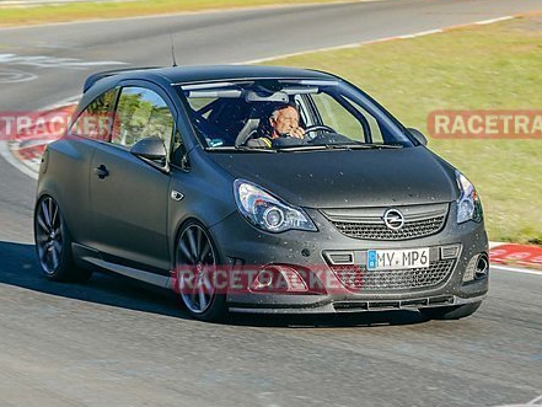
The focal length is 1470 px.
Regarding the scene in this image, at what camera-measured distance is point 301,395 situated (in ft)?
24.1

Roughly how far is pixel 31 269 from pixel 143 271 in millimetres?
1860

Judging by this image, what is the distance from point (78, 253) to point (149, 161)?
1195 mm

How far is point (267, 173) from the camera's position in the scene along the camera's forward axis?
29.8 feet

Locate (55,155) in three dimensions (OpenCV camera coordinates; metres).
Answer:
(-1.63, -0.36, 11.20)

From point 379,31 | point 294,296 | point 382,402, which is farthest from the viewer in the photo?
point 379,31

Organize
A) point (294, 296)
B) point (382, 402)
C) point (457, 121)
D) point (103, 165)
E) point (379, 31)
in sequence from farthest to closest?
point (379, 31) → point (457, 121) → point (103, 165) → point (294, 296) → point (382, 402)

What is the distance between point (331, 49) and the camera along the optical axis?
2851 centimetres

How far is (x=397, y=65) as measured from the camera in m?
26.5

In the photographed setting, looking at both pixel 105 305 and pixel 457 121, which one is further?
pixel 457 121

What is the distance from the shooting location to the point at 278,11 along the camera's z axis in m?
37.8

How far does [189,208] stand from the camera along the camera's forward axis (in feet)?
30.4

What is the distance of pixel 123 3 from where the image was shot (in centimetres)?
4063

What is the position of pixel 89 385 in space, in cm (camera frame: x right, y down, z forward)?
(-93, 93, 758)

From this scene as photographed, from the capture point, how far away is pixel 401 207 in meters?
8.86

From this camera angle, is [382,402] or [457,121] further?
[457,121]

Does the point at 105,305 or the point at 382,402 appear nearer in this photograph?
the point at 382,402

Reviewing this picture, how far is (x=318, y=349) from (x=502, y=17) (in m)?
26.5

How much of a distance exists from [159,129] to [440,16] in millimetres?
25684

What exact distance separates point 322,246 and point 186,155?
1.36 m

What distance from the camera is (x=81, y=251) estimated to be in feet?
35.0

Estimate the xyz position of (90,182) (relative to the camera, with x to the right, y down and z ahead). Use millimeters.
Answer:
(-1292, -150, 10545)

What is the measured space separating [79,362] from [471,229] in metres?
2.62
